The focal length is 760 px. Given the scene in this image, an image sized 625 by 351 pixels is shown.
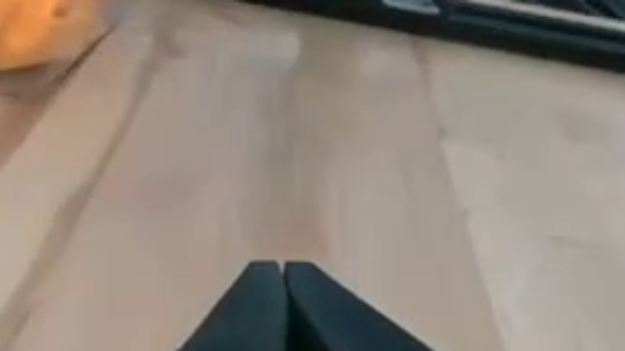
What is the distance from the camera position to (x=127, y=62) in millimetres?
494

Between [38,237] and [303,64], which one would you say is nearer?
[38,237]

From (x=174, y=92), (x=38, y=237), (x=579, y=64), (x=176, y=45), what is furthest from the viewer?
(x=579, y=64)

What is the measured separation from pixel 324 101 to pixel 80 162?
0.611ft

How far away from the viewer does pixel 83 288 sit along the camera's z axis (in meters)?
0.293

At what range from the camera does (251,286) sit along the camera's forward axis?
0.096m

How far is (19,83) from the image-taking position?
431 millimetres

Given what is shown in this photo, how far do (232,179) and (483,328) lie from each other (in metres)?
0.142

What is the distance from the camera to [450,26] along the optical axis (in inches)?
26.53

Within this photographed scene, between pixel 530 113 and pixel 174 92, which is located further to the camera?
pixel 530 113

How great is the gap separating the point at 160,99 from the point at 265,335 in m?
0.394

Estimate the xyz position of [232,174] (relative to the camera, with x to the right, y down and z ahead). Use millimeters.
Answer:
(-43, -1, 397)

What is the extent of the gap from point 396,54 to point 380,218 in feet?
0.835

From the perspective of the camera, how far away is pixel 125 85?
0.464 metres

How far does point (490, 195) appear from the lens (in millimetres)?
439

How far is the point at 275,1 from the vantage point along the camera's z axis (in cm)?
66.3

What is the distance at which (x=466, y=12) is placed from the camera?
0.698 metres

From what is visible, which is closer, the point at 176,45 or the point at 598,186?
the point at 598,186

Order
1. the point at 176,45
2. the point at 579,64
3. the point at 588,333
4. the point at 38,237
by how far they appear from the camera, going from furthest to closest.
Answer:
the point at 579,64
the point at 176,45
the point at 588,333
the point at 38,237

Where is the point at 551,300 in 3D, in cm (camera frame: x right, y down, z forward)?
(10.6, 5.6, 36.1)

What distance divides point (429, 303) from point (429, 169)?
0.130 metres

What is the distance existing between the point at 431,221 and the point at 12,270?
0.210 meters

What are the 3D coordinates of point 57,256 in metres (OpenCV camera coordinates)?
(-0.106, 0.034, 0.306)
